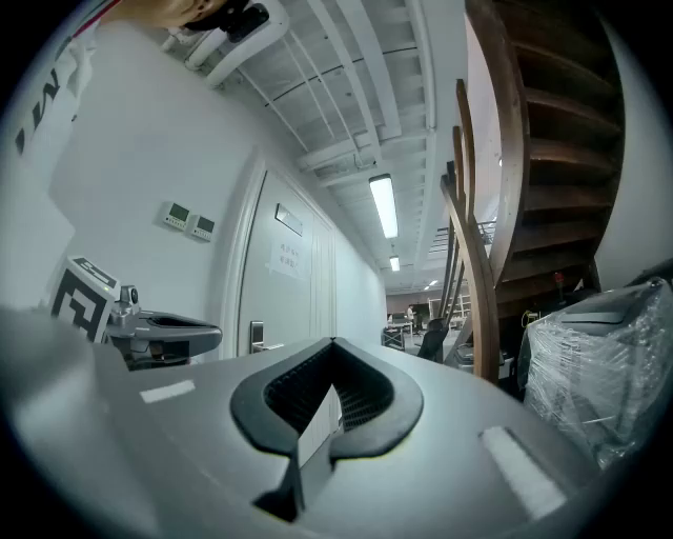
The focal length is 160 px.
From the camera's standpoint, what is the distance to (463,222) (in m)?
1.018

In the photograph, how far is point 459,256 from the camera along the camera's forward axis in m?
1.363

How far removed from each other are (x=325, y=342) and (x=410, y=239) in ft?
10.557

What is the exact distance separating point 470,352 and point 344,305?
134.8 cm

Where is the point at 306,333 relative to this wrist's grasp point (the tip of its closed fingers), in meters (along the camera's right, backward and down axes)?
(-0.186, -0.894, 0.399)

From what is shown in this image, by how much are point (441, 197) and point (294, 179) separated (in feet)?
4.925

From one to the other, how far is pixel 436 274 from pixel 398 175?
3.428 metres

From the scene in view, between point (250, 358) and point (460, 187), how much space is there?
1.538m

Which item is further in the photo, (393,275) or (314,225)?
(393,275)

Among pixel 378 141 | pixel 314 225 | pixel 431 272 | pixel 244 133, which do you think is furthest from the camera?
pixel 431 272

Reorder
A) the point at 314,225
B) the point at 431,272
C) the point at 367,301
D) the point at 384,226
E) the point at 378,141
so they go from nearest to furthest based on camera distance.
the point at 378,141 < the point at 314,225 < the point at 384,226 < the point at 367,301 < the point at 431,272

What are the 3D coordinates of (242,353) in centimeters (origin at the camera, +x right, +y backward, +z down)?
(-39.2, -56.5, 37.1)

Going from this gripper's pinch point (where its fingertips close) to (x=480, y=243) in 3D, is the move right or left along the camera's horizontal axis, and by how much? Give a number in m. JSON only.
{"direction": "right", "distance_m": 1.071}

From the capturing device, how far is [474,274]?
910mm

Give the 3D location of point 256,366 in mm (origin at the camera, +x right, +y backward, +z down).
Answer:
(-39, -66, 50)

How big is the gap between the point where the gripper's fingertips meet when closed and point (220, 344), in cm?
60.2

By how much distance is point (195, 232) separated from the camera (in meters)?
0.454

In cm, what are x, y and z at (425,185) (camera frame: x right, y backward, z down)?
(101.1, -154.5, -89.3)

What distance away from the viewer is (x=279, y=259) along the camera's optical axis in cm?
86.3

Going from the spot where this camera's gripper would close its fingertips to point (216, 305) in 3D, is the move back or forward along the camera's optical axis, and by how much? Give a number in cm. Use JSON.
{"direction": "forward", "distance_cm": 39.2}

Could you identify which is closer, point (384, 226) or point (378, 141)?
point (378, 141)

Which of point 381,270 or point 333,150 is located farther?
point 381,270

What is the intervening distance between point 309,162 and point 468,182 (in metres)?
1.179

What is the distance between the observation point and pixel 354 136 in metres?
0.896

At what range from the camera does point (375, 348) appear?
0.089m

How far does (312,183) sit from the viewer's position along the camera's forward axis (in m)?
1.363

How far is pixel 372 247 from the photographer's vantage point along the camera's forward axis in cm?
333.3
